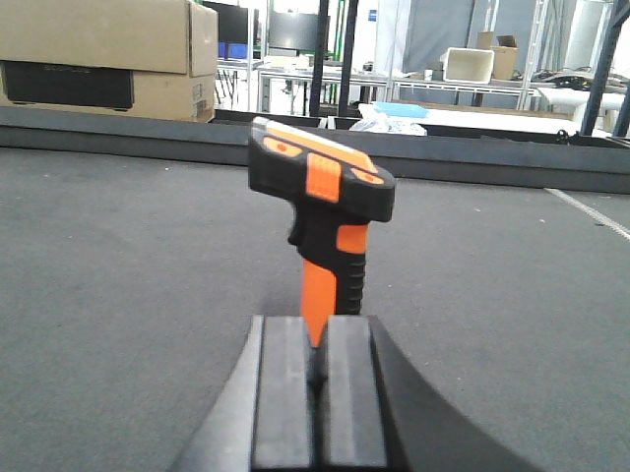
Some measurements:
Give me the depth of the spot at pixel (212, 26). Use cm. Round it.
about 108 cm

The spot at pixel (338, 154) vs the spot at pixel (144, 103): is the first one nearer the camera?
yep

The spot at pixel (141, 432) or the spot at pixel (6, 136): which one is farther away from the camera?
the spot at pixel (6, 136)

